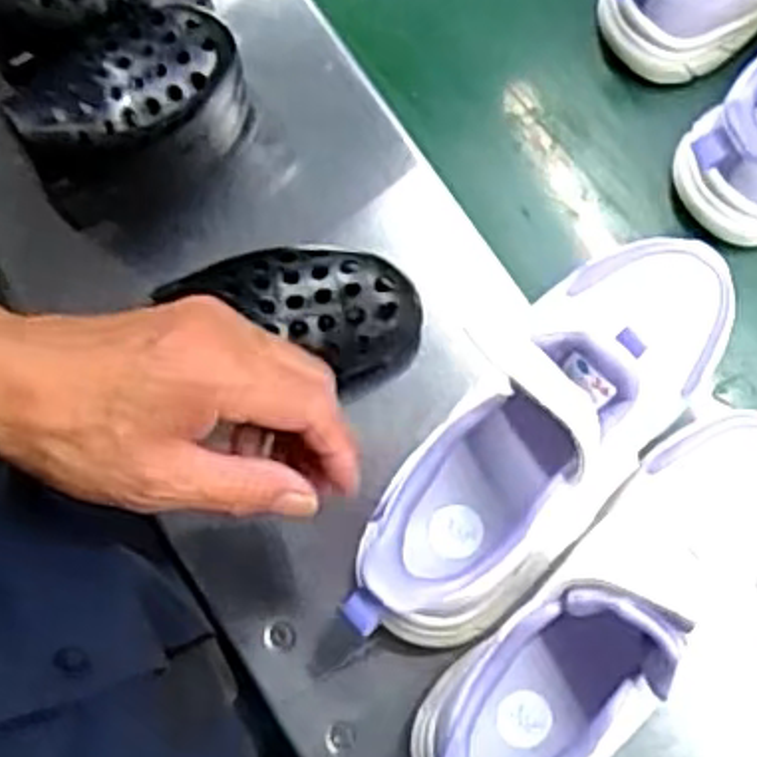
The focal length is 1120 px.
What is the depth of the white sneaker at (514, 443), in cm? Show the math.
Edges: (709, 245), (365, 639)
Actual size parallel to the image plane ≈ 25.5 cm
Apparent size = √((709 - 365)² + (639 - 245)²) = 523 px
Depth = focal length × actual size / apparent size = 1120 × 25.5 / 523 = 54.6 cm
